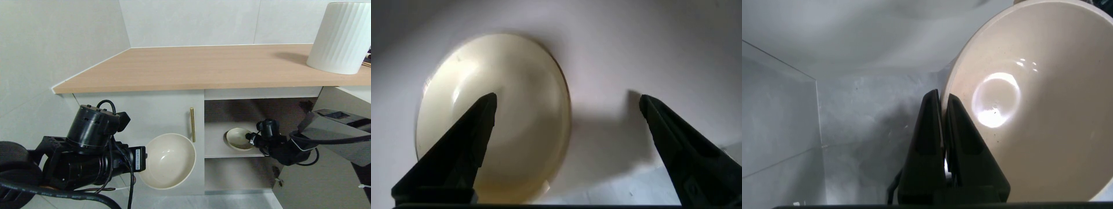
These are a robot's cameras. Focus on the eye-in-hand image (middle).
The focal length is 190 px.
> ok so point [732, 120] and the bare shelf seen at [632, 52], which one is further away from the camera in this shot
the bare shelf seen at [632, 52]
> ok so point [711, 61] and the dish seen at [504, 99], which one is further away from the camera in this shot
the dish seen at [504, 99]
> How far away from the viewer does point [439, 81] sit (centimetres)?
17.9 centimetres
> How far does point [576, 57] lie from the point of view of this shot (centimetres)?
16.1 centimetres
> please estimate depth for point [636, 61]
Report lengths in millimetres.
143 millimetres
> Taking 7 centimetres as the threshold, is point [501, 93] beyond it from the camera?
yes
